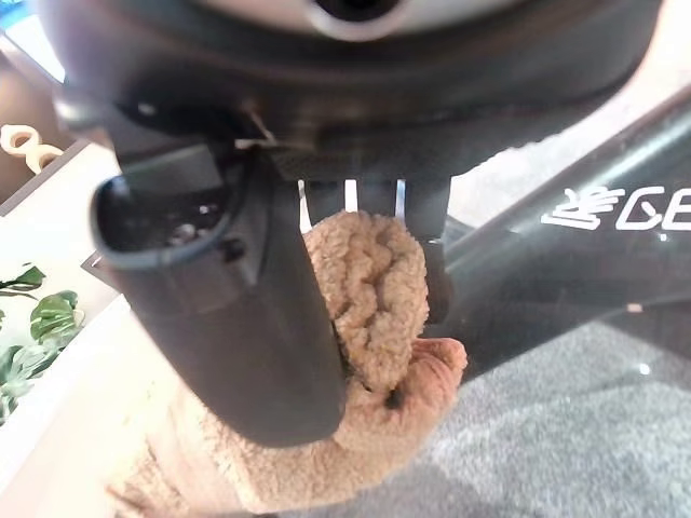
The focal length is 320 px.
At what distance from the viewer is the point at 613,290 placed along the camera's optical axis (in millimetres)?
123

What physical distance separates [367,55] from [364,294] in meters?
0.050

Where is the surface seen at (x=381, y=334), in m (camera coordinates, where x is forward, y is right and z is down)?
(0.078, 0.009, 0.016)

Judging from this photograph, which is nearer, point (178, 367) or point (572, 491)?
point (178, 367)

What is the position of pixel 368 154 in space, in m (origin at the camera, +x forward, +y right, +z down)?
(0.059, 0.004, -0.021)

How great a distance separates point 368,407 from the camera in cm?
8.5

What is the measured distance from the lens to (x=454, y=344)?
0.349 ft

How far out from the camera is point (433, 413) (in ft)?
0.292

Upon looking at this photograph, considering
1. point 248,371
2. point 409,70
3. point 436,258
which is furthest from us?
point 436,258

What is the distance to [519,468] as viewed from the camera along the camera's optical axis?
37.6cm

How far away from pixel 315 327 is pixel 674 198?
143 mm

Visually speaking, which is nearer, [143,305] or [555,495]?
[143,305]

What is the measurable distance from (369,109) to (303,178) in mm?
23

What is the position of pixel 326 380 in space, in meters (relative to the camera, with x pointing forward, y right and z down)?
(0.076, -0.005, 0.026)

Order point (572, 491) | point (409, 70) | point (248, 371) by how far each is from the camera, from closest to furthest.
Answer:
1. point (409, 70)
2. point (248, 371)
3. point (572, 491)

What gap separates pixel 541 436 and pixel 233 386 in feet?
1.481

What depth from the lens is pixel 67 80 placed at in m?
0.046

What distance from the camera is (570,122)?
0.054 metres

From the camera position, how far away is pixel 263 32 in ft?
0.129

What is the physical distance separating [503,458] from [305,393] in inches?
16.91

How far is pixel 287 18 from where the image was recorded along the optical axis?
0.039m

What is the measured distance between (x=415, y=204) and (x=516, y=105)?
5.1 cm

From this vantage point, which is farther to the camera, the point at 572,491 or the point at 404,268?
the point at 572,491
